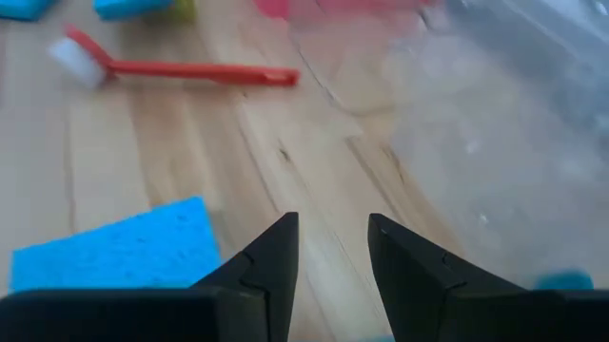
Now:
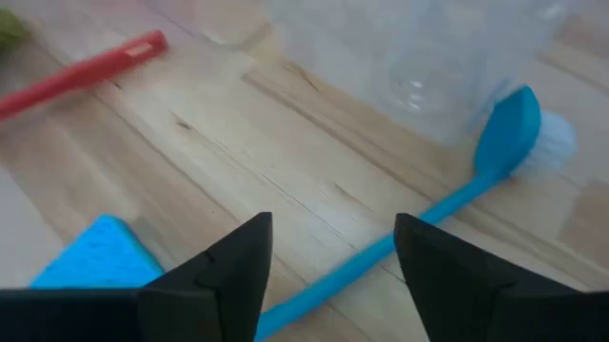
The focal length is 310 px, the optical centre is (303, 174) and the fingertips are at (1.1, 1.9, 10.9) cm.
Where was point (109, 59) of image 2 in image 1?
[250, 73]
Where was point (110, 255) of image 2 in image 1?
[191, 232]
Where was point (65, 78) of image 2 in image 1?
[208, 69]
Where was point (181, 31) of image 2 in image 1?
[312, 78]
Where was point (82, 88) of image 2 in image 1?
[217, 83]
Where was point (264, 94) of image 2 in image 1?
[358, 163]
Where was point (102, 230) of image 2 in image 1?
[190, 207]
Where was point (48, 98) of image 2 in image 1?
[188, 77]
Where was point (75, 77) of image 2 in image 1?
[216, 72]
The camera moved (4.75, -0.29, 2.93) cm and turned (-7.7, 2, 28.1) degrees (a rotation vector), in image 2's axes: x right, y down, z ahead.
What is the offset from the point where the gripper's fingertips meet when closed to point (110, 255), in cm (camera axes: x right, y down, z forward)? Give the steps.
Same point in image 1: (191, 232)
Lens distortion: small
Corrected for the turn = (191, 232) rotated by (7.7, -2, -28.1) degrees = (212, 239)
Parallax in x = 212 - 110 = 102 px
Pixels from centre = 212 - 303 = -91 px
Depth = (focal length * move right - pixels from centre * move ahead) / parallax = (310 * 4.75 - (-91) * 2.93) / 102 = (1472.5 - (-266.63)) / 102 = 1739.13 / 102 = 17.1 cm
Right of the camera = (x - centre x) * depth / focal length = (110 - 303) * 17.1 / 310 = -10.6 cm
Down from the camera = (y - centre y) * depth / focal length = (255 - 174) * 17.1 / 310 = 4.5 cm
Offset = (right, down, depth) - fingertips = (-10.6, 4.5, 17.1) - (1.1, 1.9, 10.9) = (-11.7, 2.6, 6.2) cm
Is that point where the fingertips would close? no
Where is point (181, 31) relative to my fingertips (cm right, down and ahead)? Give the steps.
Same point in image 1: (312, 78)
Lens distortion: small
Corrected for the turn = (312, 78) rotated by (7.7, -2, -28.1) degrees = (243, 42)
Parallax in x = 243 - 181 = 62 px
Pixels from centre = 243 - 303 = -60 px
Depth = (focal length * move right - pixels from centre * move ahead) / parallax = (310 * 4.75 - (-60) * 2.93) / 62 = (1472.5 - (-175.8)) / 62 = 1648.3 / 62 = 26.6 cm
Right of the camera: about -10.6 cm
Down from the camera: about -12.4 cm
Offset = (right, down, depth) - fingertips = (-10.6, -12.4, 26.6) - (1.1, 1.9, 10.9) = (-11.7, -14.3, 15.7) cm
Is that point where the fingertips would close? no
